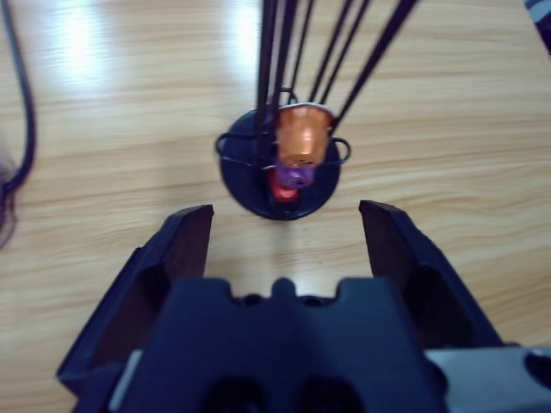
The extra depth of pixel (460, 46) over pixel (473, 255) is 6.2 cm.
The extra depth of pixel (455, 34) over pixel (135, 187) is 9.4 cm.
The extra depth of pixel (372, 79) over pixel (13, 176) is 7.4 cm.
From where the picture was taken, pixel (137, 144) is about 22.4 cm away.
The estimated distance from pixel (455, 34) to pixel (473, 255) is 27.4 cm.
